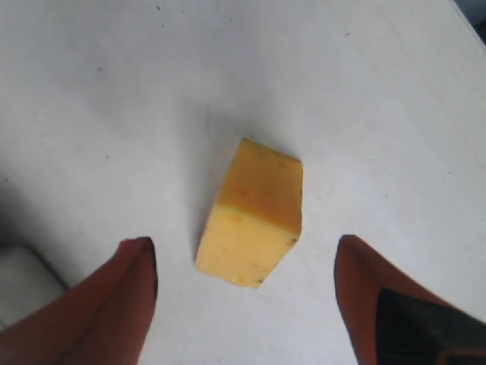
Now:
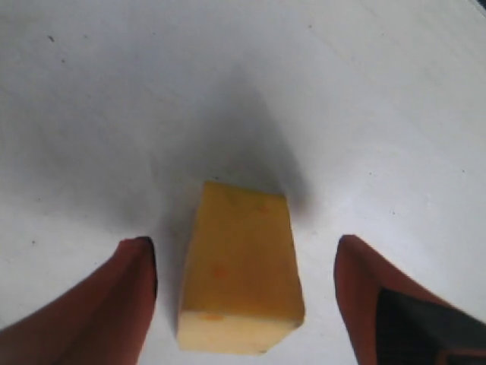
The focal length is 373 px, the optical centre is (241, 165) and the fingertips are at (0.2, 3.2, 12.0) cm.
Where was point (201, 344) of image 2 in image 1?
[216, 257]
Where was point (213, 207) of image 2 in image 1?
[247, 155]
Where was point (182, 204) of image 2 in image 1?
[222, 152]
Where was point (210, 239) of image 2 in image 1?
[241, 173]
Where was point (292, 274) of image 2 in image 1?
[297, 208]
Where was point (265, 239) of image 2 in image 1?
[281, 183]
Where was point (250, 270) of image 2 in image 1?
[267, 197]
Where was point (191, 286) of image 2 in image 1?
[223, 195]
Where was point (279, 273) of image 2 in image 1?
[288, 204]
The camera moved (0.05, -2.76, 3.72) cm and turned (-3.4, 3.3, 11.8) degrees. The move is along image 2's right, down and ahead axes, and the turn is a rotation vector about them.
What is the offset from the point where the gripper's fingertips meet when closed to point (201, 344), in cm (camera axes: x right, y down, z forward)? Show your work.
Match in image 1: (216, 257)
Lens distortion: small
Without the rotation = (216, 257) rotated by (3.4, -3.3, -11.8) degrees = (212, 240)
Disparity in y = 240 - 344 = -104 px
Pixels from centre = 240 - 165 = 75 px
Depth = (focal length · move down - pixels from centre · move ahead) / disparity = (373 · (-2.76) - 75 · 3.72) / (-104) = (-1029.48 - 279) / (-104) = -1308.48 / (-104) = 12.6 cm
Right of the camera = (x - centre x) · depth / focal length = (201 - 241) · 12.6 / 373 = -1.4 cm
Down from the camera = (y - centre y) · depth / focal length = (344 - 165) · 12.6 / 373 = 6.0 cm
From the fingertips = (right, down, depth) - fingertips = (-1.4, 6.0, 12.6) - (0.2, 3.2, 12.0) = (-1.6, 2.8, 0.6) cm
Is that point where the fingertips would close? no
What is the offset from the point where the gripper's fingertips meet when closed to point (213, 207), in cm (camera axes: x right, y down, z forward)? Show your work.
Match in image 1: (247, 155)
Lens distortion: small
Without the rotation = (247, 155) rotated by (3.4, -3.3, -11.8) degrees = (221, 134)
Disparity in y = 134 - 207 = -73 px
Pixels from centre = 134 - 165 = -31 px
Depth = (focal length · move down - pixels from centre · move ahead) / disparity = (373 · (-2.76) - (-31) · 3.72) / (-73) = (-1029.48 - (-115.32)) / (-73) = -914.16 / (-73) = 12.5 cm
Right of the camera = (x - centre x) · depth / focal length = (213 - 241) · 12.5 / 373 = -0.9 cm
Down from the camera = (y - centre y) · depth / focal length = (207 - 165) · 12.5 / 373 = 1.4 cm
From the fingertips = (right, down, depth) - fingertips = (-0.9, 1.4, 12.5) - (0.2, 3.2, 12.0) = (-1.1, -1.8, 0.5) cm
Is that point where the fingertips would close? maybe
